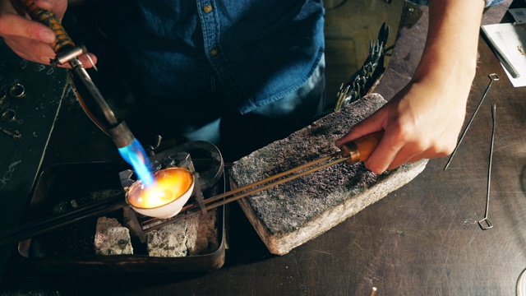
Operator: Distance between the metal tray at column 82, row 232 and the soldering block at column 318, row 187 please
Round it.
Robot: Around 27 cm.
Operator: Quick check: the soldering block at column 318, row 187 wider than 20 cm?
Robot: No.
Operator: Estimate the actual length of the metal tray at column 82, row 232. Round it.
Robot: Around 22 cm.
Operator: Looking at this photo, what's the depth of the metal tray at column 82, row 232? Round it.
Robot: Around 49 cm.
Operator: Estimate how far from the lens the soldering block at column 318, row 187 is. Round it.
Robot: Around 50 cm.
